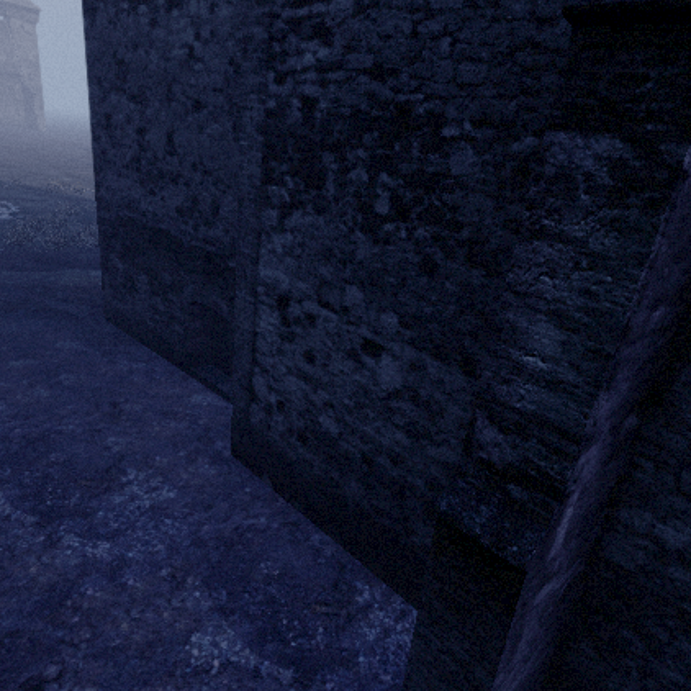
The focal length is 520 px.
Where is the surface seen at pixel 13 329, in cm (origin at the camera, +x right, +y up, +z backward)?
(-633, 27, -1062)

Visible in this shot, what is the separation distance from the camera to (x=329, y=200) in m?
5.01

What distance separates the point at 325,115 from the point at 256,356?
2828mm

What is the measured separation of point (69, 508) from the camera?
6000mm

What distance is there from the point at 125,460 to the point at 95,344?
4196 mm

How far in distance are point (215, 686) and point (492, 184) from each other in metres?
4.44

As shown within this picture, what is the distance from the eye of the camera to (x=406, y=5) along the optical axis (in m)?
4.04

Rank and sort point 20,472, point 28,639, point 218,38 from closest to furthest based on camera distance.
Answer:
point 28,639 < point 20,472 < point 218,38

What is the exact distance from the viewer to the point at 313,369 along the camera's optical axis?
5.62 m

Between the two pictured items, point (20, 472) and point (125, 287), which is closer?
point (20, 472)

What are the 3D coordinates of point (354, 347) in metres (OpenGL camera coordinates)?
(0.10, -0.03, -5.09)

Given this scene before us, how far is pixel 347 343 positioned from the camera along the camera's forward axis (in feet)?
16.9

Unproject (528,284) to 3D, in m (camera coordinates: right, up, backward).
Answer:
(0.92, 0.30, -2.57)

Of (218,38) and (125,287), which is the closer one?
(218,38)

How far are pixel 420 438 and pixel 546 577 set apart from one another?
1.84 m

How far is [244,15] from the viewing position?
5.49 m

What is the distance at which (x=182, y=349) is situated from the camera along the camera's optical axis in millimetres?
9480

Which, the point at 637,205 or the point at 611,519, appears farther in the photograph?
the point at 611,519

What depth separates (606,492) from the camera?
329 centimetres

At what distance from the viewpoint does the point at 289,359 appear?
5.91 m

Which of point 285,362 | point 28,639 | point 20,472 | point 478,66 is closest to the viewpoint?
point 478,66

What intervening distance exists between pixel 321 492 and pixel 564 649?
114 inches

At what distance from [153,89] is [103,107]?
1952mm
